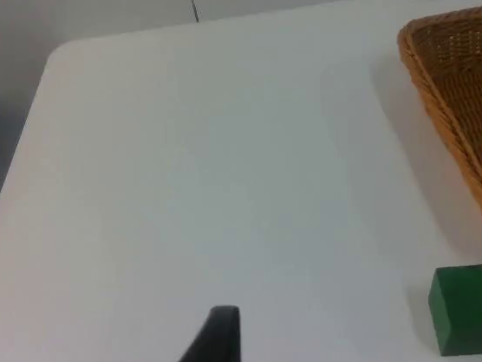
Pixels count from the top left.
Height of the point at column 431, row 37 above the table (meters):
0.053
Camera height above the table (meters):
0.404
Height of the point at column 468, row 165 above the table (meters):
0.064
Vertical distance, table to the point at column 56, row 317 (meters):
0.000
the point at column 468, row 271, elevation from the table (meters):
0.049
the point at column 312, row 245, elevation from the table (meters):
0.000
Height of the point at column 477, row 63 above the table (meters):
0.017
